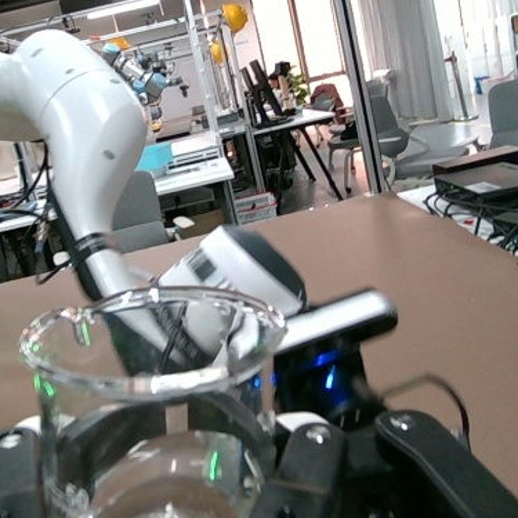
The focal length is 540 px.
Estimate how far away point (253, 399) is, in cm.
10.7
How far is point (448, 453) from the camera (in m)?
0.10
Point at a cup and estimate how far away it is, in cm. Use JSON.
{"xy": [154, 387], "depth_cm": 10.0}
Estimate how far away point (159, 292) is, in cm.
14.5
